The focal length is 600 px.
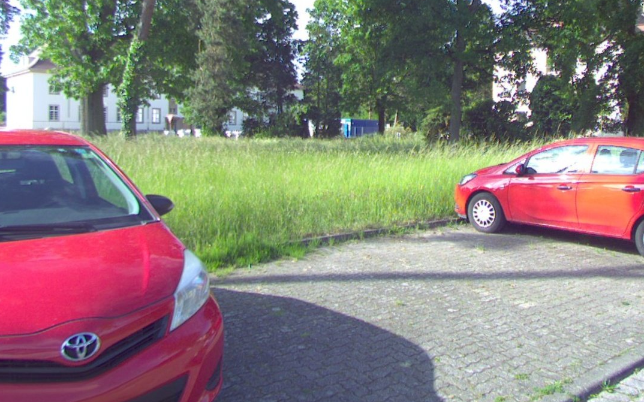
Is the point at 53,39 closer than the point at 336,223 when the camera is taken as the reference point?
No

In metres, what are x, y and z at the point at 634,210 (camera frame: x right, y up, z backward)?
(3.86, -0.11, -7.33)

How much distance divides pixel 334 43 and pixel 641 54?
1005 inches

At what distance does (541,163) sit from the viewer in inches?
340

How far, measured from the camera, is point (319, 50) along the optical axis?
169ft

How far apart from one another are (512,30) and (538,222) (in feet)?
70.7

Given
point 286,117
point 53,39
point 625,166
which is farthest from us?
point 286,117

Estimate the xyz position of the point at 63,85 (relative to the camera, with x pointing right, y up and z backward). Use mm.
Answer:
(-11741, 5064, -26927)

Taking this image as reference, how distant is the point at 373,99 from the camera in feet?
177

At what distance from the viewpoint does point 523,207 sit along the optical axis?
8536mm

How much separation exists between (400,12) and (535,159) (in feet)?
91.3

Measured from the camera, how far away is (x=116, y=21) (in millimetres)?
27834

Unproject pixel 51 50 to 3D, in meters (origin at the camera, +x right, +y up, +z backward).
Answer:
(-12.14, 6.53, -26.41)

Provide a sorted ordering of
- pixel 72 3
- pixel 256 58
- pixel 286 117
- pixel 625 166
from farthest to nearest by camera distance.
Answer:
1. pixel 256 58
2. pixel 286 117
3. pixel 72 3
4. pixel 625 166

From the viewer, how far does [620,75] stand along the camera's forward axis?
107ft

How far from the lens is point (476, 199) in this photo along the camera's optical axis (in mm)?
9192

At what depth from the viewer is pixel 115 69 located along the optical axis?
27.1 m

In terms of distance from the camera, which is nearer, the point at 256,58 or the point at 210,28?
the point at 210,28

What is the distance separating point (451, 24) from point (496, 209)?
65.7 feet

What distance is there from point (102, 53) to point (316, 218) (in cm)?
2385

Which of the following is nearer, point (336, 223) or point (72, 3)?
point (336, 223)

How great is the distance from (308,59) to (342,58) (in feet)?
17.7

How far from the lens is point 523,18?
94.1 feet
